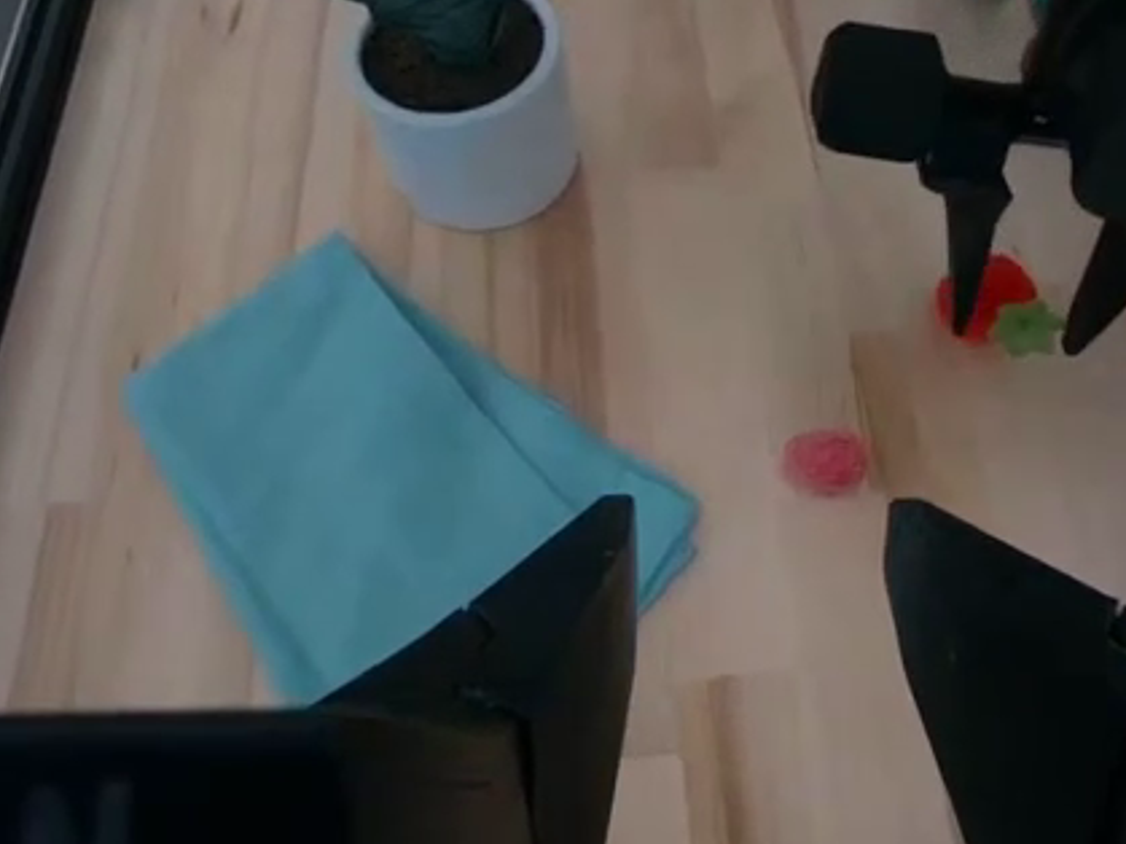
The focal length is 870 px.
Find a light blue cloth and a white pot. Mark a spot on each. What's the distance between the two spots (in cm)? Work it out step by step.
Light blue cloth: pixel (374, 469), depth ~ 35.4 cm
White pot: pixel (482, 159), depth ~ 37.8 cm
Difference in the image plane ~ 13.8 cm
Depth difference = 37.8 - 35.4 = 2.4 cm
Total distance = sqrt(difference in the image plane**2 + depth difference**2) = sqrt(13.8**2 + 2.4**2) = 14.0 cm
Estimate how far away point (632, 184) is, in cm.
43.2
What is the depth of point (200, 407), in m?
0.37
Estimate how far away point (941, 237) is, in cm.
41.7
